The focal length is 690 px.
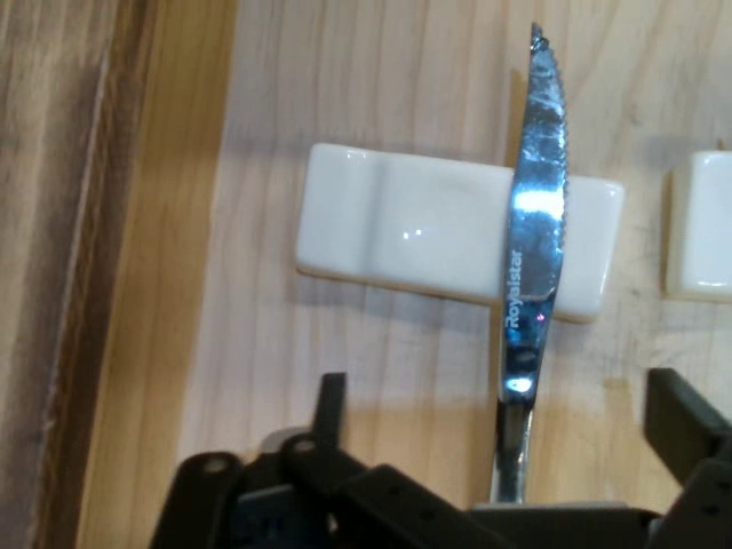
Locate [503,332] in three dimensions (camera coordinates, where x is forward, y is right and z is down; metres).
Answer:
(0.227, 0.045, 0.019)

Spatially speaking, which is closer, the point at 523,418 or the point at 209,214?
the point at 523,418

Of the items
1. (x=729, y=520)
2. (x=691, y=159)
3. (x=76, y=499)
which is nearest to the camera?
(x=729, y=520)

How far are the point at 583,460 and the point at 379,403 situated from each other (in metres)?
0.069

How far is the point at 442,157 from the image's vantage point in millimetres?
248

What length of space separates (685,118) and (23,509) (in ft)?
0.732

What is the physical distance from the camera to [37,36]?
6.32 inches

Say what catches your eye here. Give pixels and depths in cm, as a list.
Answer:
- knife [535, 217]: 21.9 cm

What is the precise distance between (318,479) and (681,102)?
188 mm

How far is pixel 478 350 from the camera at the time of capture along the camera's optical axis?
23.6 cm

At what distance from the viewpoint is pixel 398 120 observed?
0.253 metres

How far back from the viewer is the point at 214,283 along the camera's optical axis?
0.258 metres

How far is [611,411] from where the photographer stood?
22.5cm

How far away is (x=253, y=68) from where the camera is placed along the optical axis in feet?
0.874

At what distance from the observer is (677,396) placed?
15.4 cm

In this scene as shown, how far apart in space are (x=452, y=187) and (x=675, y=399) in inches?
3.96

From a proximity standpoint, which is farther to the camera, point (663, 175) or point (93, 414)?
point (663, 175)

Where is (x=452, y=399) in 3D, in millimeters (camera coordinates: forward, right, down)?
(235, 29, 43)
